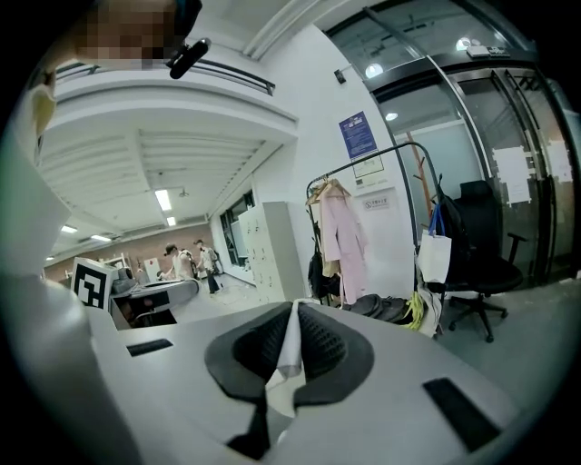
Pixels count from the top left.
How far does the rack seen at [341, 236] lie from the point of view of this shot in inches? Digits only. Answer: 40.9
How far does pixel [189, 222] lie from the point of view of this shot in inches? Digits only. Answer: 172.1
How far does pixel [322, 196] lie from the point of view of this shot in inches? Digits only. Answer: 39.0
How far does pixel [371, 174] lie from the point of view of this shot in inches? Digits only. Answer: 47.5
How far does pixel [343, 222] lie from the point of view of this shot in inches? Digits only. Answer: 43.2
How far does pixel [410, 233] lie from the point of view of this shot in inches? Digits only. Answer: 42.7
